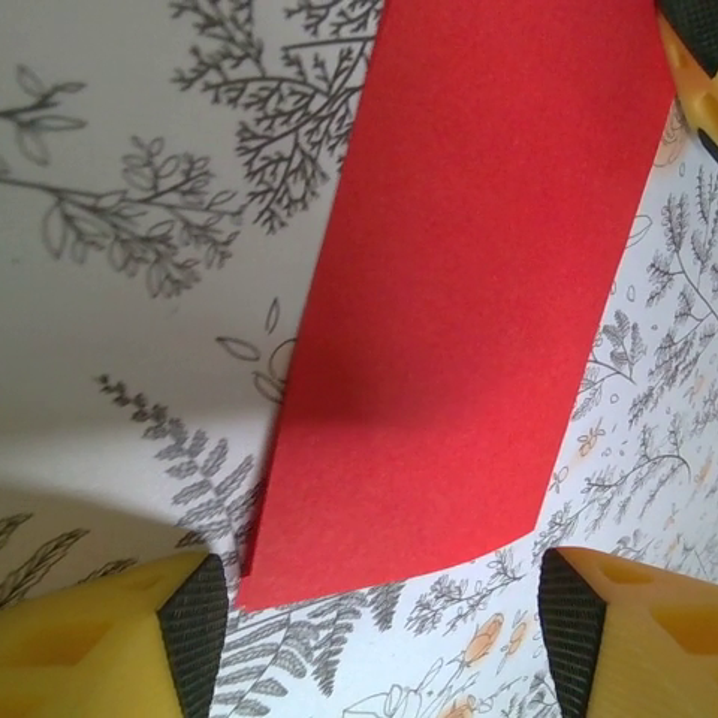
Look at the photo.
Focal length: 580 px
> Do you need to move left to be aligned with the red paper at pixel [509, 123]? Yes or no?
no
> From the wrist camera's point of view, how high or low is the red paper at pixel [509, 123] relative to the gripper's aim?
2.5in up in the tool frame.
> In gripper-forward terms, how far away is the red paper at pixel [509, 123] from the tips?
1.7in from the fingertips.
